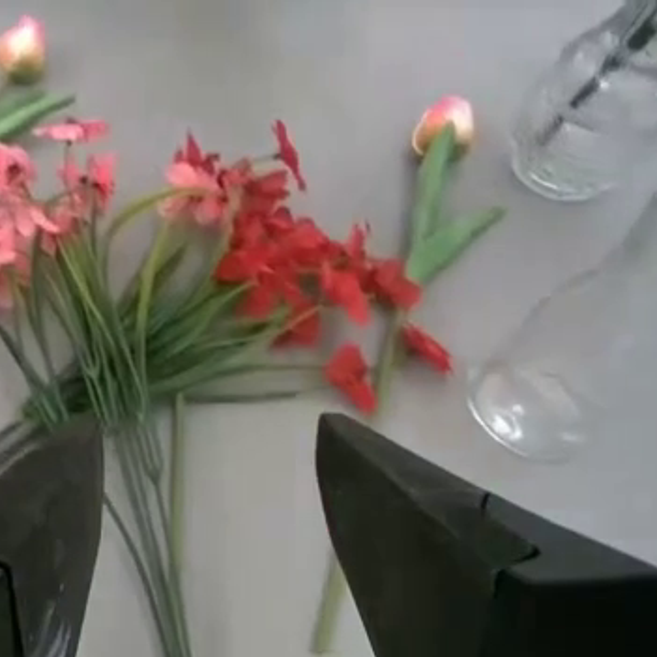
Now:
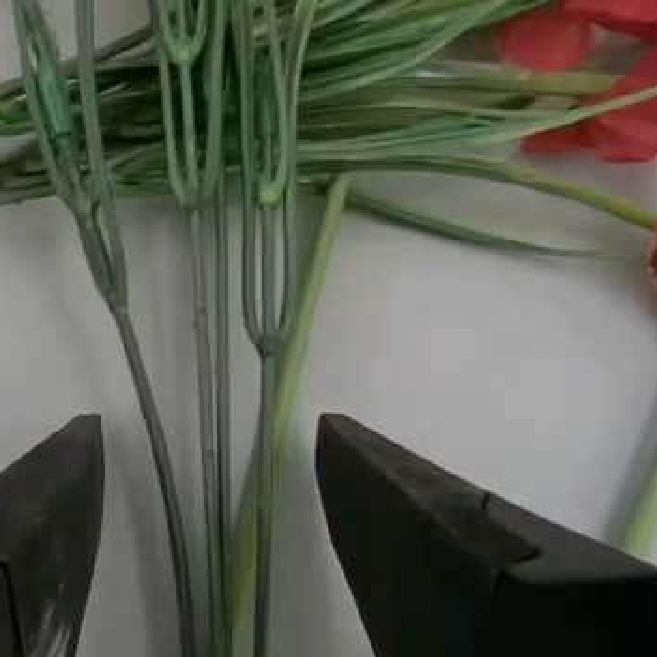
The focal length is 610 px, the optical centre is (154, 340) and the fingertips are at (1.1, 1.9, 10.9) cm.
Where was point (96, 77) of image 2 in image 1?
[59, 387]
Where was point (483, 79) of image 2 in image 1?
[235, 327]
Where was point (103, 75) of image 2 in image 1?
[62, 384]
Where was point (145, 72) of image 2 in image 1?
[79, 379]
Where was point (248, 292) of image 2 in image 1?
[147, 460]
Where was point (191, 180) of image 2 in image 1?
[108, 422]
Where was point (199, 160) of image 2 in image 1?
[109, 412]
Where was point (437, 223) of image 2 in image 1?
[229, 398]
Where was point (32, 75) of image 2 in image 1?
[35, 396]
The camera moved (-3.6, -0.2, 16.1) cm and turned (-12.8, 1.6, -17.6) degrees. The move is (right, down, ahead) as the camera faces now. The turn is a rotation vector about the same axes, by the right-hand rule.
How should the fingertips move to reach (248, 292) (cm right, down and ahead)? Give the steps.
Same point in image 1: (147, 460)
Lens distortion: small
Without the rotation = (147, 460) rotated by (12.8, -1.6, 17.6) degrees = (116, 314)
Shift in x = 116 - 248 = -132 px
Pixels from centre = 116 - 154 = -38 px
Depth = (focal length · move right - pixels from centre · move ahead) / shift = (610 · (-3.6) - (-38) · 16.1) / (-132) = (-2196 - (-611.8)) / (-132) = -1584.2 / (-132) = 12.0 cm
Right of the camera = (x - centre x) · depth / focal length = (248 - 154) · 12.0 / 610 = 1.8 cm
Down from the camera = (y - centre y) · depth / focal length = (292 - 340) · 12.0 / 610 = -0.9 cm
Offset = (right, down, depth) - fingertips = (1.8, -0.9, 12.0) - (1.1, 1.9, 10.9) = (0.7, -2.8, 1.1) cm
Between the fingers? no
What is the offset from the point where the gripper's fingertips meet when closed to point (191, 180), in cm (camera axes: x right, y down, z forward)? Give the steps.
Same point in image 1: (108, 422)
Lens distortion: small
Without the rotation = (108, 422) rotated by (12.8, -1.6, 17.6) degrees = (89, 267)
Shift in x = 89 - 191 = -102 px
Pixels from centre = 89 - 154 = -65 px
Depth = (focal length · move right - pixels from centre · move ahead) / shift = (610 · (-3.6) - (-65) · 16.1) / (-102) = (-2196 - (-1046.5)) / (-102) = -1149.5 / (-102) = 11.3 cm
Right of the camera = (x - centre x) · depth / focal length = (191 - 154) · 11.3 / 610 = 0.7 cm
Down from the camera = (y - centre y) · depth / focal length = (180 - 340) · 11.3 / 610 = -3.0 cm
Offset = (right, down, depth) - fingertips = (0.7, -3.0, 11.3) - (1.1, 1.9, 10.9) = (-0.4, -4.9, 0.4) cm
Between the fingers? no
